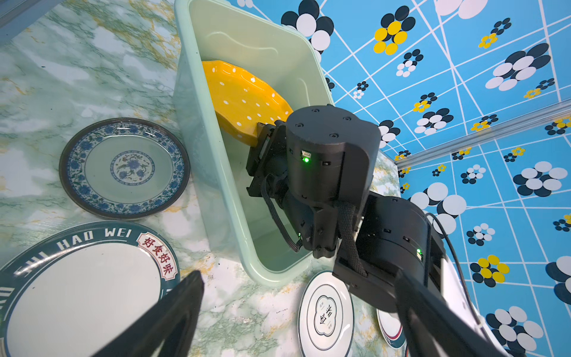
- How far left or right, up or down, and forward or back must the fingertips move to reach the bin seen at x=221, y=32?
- left: 11.9 centimetres, then up: 12.4 centimetres, then forward: 31.5 centimetres
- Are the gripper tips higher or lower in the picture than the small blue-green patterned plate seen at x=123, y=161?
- lower
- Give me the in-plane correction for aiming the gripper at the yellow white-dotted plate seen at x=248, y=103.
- left: 8.2 centimetres, then up: 2.4 centimetres
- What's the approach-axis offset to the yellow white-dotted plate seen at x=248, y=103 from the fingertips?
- 30.3 centimetres
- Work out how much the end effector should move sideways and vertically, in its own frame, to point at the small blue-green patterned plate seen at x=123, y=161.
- left: 27.0 centimetres, then down: 4.5 centimetres
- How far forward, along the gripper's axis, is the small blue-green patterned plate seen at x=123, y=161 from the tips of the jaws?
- 22.2 centimetres
